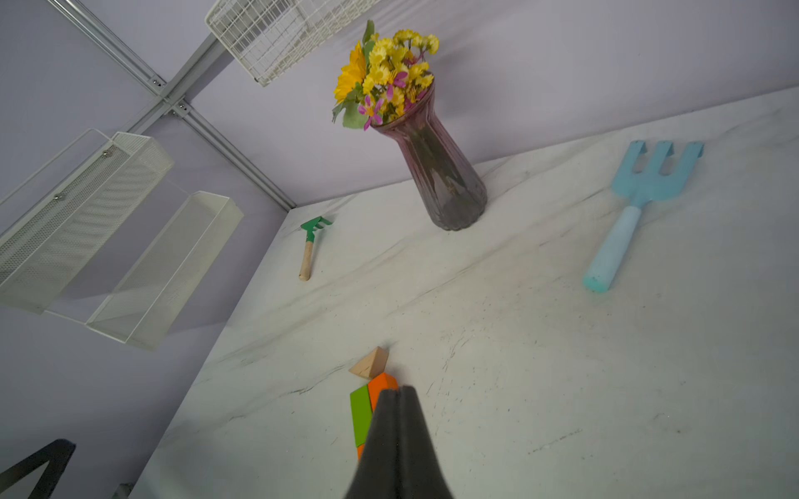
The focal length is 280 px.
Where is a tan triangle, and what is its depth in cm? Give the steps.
Pixel: (370, 366)
Edge pixels: (358, 376), (388, 353)
Apparent size = sqrt((388 - 358)^2 + (376 - 353)^2) = 38 px
Real size ≈ 5.1 cm
Distance = focal length * real size / apparent size = 280 * 5.1 / 38 = 37.6 cm
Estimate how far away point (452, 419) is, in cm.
32.5
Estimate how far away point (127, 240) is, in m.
0.616
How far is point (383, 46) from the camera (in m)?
0.304
